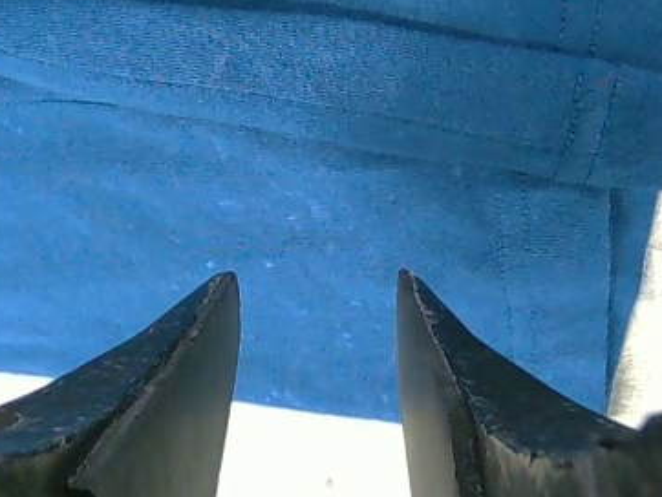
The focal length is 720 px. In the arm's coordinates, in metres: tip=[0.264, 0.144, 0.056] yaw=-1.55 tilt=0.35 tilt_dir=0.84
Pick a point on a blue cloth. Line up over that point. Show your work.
Blue cloth: pixel (99, 39)
Where the gripper would land: (361, 185)
Error right in the picture ≈ -0.062 m
Error up in the picture ≈ 0.034 m
Picture right, in the arm's axes = (cos(yaw), sin(yaw)) = (cos(-1.55), sin(-1.55)) = (0.021, -1.000)
Picture up, in the arm's axes = (-sin(yaw), cos(yaw)) = (1.000, 0.021)
Move = error right · picture right + error up · picture up = -0.062 · (0.021, -1.000) + 0.034 · (1.000, 0.021) = (0.033, 0.063) m
Goal = tip + move = (0.264, 0.144) + (0.033, 0.063) = (0.297, 0.207) m
Length of the move = √(0.033² + 0.063²) = 0.071 m
Already lined up (within 0.02 m)? 0.071 ≥ 0.02, so no
